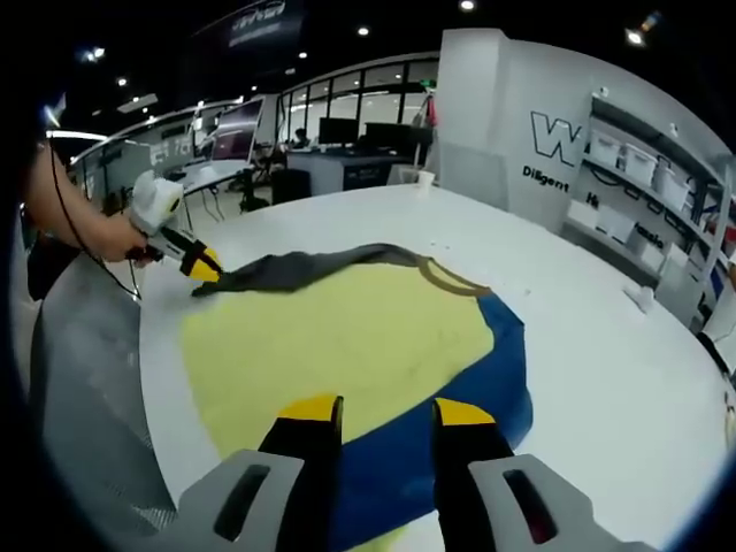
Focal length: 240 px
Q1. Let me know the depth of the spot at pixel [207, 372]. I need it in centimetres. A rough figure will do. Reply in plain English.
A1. The spot at pixel [207, 372] lies at roughly 21 cm from the camera.

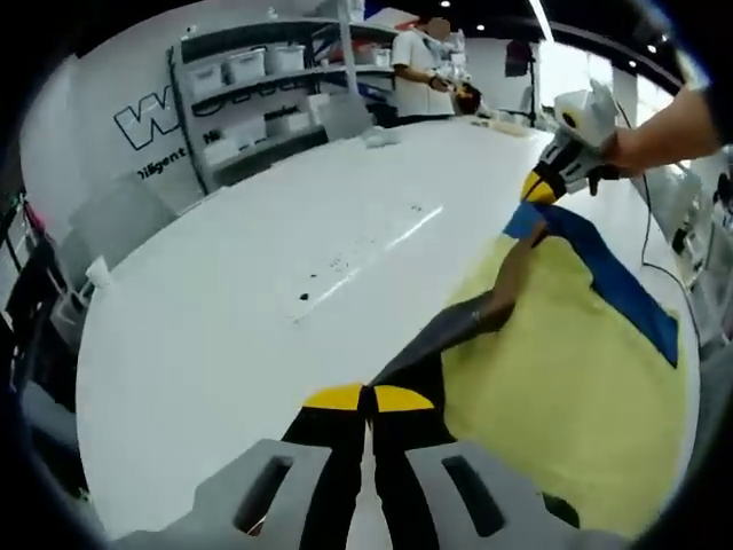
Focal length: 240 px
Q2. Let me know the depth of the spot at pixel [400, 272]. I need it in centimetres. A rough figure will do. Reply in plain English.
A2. The spot at pixel [400, 272] lies at roughly 27 cm from the camera.

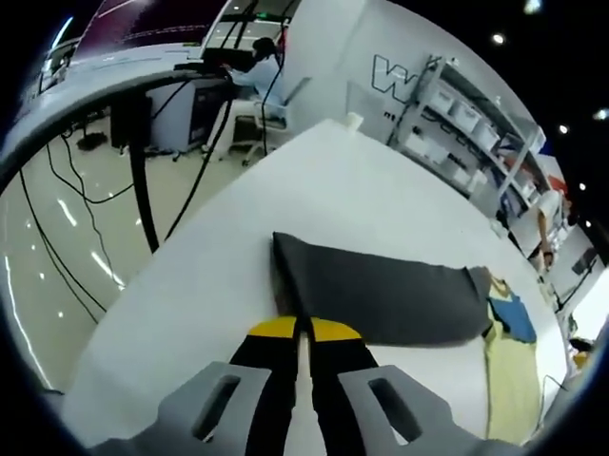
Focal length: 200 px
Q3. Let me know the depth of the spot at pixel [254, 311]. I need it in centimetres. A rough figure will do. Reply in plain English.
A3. The spot at pixel [254, 311] lies at roughly 14 cm from the camera.

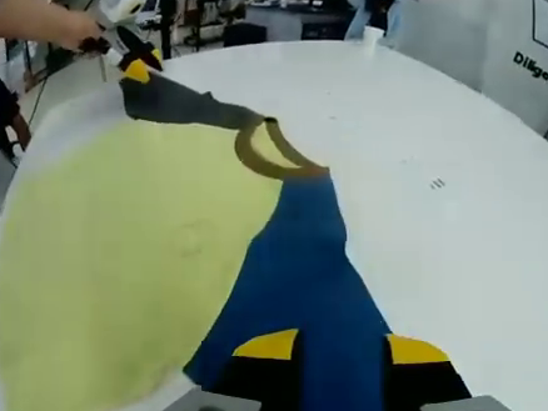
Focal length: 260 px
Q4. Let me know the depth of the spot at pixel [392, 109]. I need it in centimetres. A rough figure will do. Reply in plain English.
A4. The spot at pixel [392, 109] lies at roughly 40 cm from the camera.

